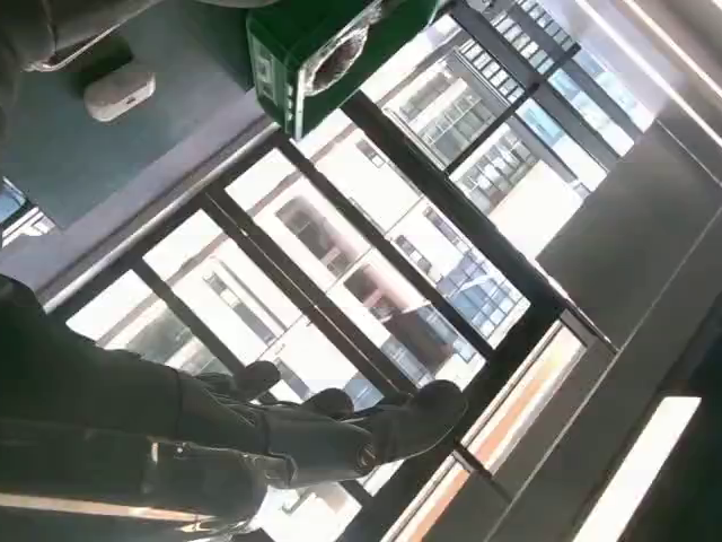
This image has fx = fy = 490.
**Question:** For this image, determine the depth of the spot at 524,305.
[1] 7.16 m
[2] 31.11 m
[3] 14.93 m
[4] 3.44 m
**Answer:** [4]

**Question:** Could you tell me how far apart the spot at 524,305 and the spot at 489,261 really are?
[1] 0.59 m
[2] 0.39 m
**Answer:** [2]

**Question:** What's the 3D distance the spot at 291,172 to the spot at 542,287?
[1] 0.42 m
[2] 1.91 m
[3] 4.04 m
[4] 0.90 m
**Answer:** [2]

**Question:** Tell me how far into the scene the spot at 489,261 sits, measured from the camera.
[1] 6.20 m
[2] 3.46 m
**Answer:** [2]

